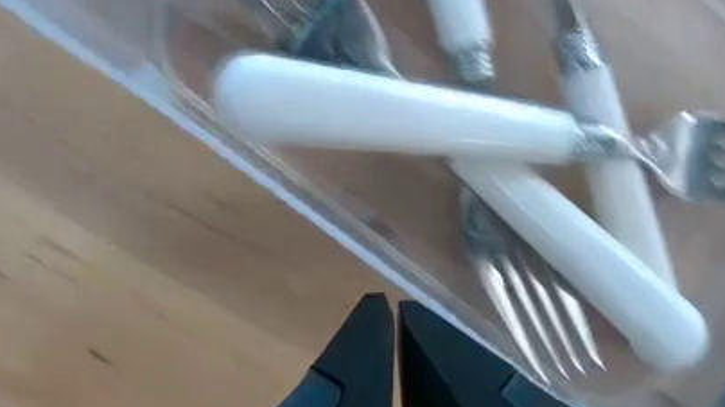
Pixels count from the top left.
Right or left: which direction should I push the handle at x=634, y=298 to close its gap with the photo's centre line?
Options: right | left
left

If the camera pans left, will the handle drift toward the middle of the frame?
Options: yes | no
no

